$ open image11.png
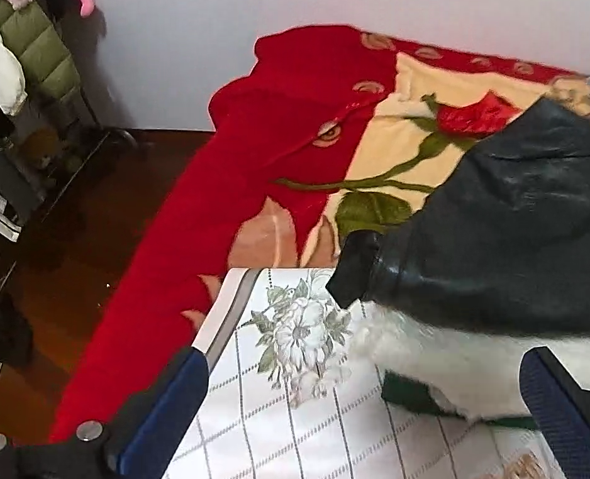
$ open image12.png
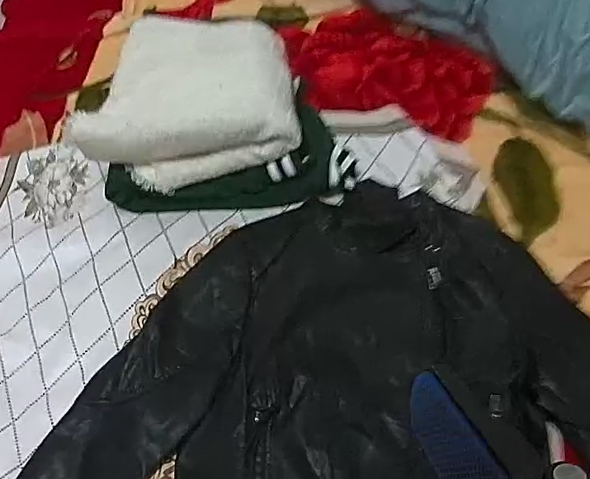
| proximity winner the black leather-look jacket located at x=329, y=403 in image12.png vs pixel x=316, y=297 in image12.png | the black leather-look jacket located at x=329, y=403 in image12.png |
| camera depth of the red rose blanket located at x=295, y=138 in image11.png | 64.0 centimetres |
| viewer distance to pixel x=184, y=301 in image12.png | 38.4 centimetres |
